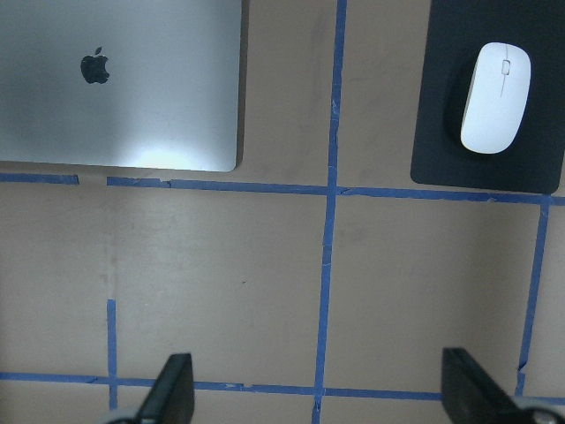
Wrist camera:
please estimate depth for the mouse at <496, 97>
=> 0.415 m
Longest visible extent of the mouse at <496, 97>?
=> 0.111 m
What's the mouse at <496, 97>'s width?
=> 0.061 m
